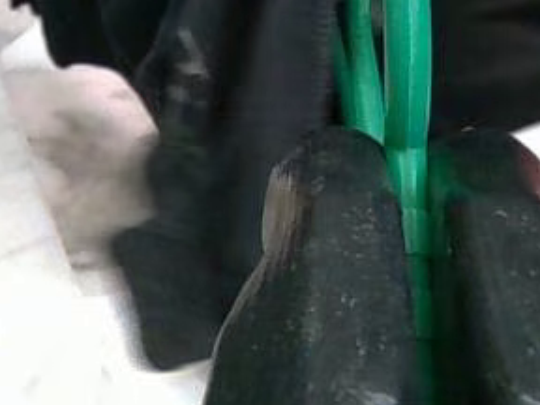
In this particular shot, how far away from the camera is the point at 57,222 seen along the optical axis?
3.125 ft

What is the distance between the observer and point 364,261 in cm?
6.6

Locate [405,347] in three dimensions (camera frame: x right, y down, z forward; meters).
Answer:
(0.011, 0.012, 0.061)

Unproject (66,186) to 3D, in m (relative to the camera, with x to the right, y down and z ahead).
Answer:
(-0.249, -0.021, 0.974)

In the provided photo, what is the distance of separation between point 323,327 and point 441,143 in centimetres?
3.3

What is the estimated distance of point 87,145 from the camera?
39.49 inches

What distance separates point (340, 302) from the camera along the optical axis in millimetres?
62

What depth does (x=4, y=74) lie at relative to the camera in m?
1.050

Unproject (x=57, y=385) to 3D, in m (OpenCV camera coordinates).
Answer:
(-0.224, 0.194, 0.864)

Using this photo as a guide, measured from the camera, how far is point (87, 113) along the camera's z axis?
102.4cm

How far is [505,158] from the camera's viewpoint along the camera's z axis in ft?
0.252

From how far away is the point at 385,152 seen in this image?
3.47 inches

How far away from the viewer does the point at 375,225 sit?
7.0 cm
